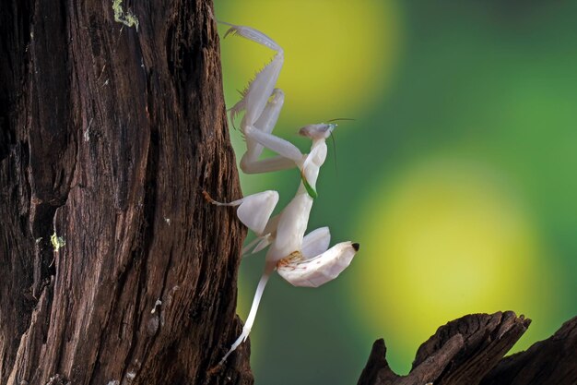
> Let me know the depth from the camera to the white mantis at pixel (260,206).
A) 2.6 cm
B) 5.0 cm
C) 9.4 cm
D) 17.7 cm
D
